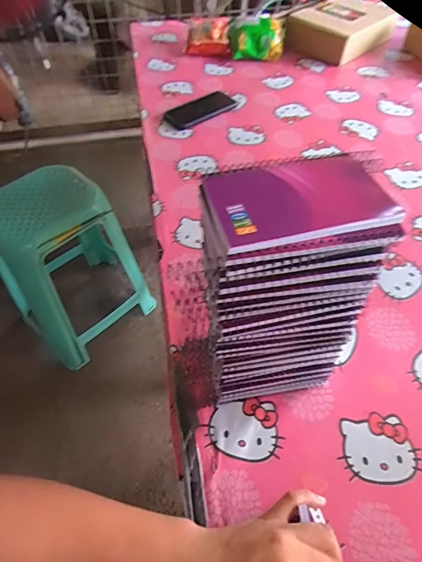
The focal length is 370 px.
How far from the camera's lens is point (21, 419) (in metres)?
1.245

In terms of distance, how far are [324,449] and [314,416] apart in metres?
0.036

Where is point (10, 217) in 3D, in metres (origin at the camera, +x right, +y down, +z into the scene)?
(-0.563, -0.177, 1.048)

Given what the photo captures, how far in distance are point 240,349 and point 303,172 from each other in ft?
0.542

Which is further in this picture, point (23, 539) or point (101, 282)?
point (101, 282)

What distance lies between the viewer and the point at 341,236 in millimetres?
260

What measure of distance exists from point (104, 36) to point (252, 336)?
4.152 ft

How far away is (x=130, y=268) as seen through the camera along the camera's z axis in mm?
1355

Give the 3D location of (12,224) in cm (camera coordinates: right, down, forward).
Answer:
(-56.0, -16.0, 105.3)

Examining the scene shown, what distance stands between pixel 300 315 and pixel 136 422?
1.095 metres

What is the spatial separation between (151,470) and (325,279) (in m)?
1.182

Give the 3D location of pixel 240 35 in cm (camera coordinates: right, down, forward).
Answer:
(8.1, -66.2, 100.0)

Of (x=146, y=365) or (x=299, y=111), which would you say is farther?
(x=146, y=365)

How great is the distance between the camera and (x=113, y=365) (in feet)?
4.755

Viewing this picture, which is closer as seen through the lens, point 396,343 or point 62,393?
point 396,343

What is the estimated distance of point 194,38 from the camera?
40.02 inches

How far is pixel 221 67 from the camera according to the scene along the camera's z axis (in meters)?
0.972

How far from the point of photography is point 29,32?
3.531 feet

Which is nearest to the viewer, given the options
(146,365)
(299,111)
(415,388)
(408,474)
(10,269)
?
(408,474)

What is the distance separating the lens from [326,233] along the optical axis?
0.841 feet

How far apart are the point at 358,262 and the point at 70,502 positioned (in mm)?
286

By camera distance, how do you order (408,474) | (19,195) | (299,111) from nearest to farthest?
(408,474) < (299,111) < (19,195)

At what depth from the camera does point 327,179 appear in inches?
11.44
